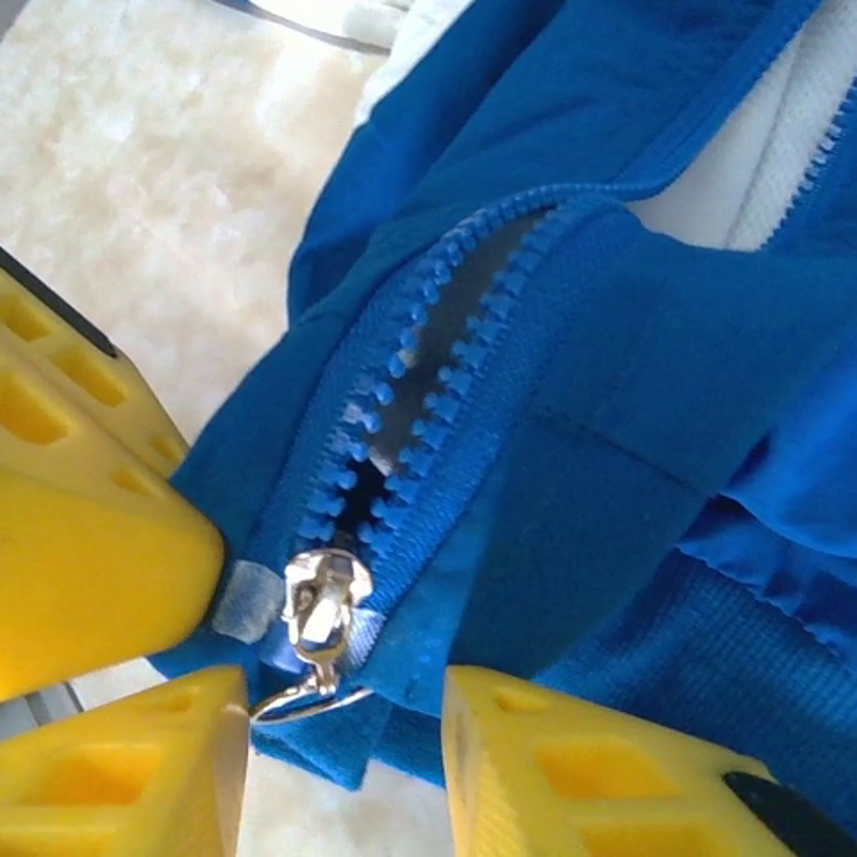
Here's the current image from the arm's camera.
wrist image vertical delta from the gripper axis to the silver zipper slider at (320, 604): 1.9 centimetres up
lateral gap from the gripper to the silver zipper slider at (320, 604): 0.3 centimetres to the left
